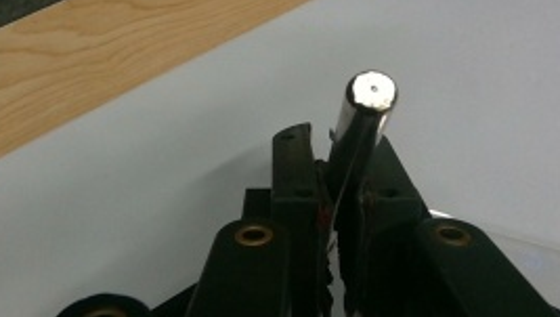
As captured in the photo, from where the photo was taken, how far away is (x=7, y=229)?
117 mm

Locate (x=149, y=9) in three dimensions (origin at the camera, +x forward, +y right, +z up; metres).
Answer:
(0.177, -0.051, 0.058)

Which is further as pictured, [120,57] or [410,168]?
[120,57]

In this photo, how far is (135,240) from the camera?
4.58 inches

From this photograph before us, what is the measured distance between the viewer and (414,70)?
142mm

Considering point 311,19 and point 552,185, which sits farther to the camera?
point 311,19

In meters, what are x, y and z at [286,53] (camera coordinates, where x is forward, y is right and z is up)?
(0.145, 0.002, 0.033)

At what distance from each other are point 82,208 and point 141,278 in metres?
0.025

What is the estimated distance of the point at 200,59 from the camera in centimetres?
14.2

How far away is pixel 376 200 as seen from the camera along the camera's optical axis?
0.255ft

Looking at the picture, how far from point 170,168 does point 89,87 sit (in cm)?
5.9

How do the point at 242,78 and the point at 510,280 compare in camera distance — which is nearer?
the point at 510,280

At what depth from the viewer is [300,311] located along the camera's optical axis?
0.079m

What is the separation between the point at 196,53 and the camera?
16.9 cm

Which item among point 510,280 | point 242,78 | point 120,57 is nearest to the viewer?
point 510,280

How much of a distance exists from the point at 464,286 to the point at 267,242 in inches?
1.13

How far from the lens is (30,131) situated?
15.2 centimetres

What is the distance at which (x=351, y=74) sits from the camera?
0.463 feet

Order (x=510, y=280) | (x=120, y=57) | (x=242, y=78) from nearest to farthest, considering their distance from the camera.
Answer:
(x=510, y=280), (x=242, y=78), (x=120, y=57)

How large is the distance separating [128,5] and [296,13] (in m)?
0.071

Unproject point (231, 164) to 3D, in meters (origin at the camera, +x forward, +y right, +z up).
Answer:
(0.126, -0.013, -0.002)

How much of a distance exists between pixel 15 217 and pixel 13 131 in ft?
0.151
